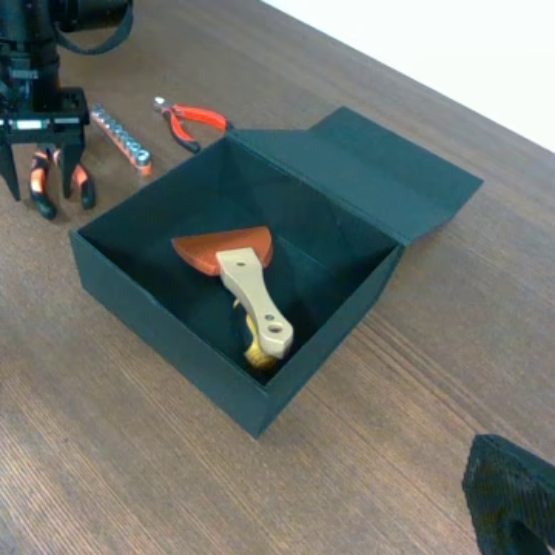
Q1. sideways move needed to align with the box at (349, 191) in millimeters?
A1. Right by 111mm.

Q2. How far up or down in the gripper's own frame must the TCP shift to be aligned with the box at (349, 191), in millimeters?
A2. Down by 48mm.

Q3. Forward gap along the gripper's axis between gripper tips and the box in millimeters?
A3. Around 375mm.

